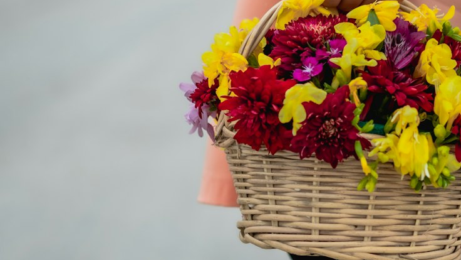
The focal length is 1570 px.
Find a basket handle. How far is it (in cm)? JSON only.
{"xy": [253, 44], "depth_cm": 114.9}
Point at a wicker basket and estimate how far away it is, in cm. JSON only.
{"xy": [344, 210], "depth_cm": 108.3}
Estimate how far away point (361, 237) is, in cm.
108.8
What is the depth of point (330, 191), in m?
1.088
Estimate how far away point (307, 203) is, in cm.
109.4
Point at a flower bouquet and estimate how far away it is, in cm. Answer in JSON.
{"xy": [361, 130], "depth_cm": 107.3}
